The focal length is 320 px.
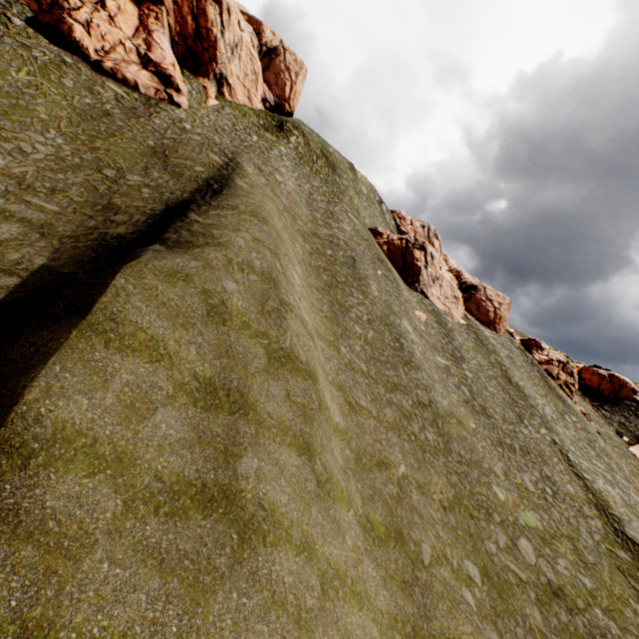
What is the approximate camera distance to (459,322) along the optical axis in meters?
42.2

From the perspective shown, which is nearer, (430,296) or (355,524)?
(355,524)

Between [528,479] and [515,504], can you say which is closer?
[515,504]

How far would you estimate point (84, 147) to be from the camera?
22.9 meters

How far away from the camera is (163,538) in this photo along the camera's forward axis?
7.77 meters

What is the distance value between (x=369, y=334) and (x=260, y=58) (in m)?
46.3

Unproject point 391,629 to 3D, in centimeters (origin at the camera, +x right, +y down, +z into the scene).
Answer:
(265, 1133, 1168)

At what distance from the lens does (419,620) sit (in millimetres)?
12883

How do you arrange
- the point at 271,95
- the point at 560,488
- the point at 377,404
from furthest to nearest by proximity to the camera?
the point at 271,95, the point at 560,488, the point at 377,404

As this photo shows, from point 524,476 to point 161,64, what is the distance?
50.6 metres

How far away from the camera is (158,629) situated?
6652 millimetres

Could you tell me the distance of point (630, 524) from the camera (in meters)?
25.4

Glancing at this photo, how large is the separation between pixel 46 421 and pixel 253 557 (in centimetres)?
623

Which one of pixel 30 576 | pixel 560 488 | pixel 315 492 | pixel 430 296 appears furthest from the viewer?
pixel 430 296

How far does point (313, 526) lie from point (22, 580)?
7491 millimetres

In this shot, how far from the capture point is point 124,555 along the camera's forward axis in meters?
7.15

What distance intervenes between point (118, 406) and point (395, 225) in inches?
2465

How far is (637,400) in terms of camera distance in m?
52.6

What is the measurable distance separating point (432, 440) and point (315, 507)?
13.2m

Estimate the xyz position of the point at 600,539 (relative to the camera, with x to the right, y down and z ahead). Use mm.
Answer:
(20631, 16161, 23453)

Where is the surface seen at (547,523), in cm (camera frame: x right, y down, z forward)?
(1590, 1423, 2227)

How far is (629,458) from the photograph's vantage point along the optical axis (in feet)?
133
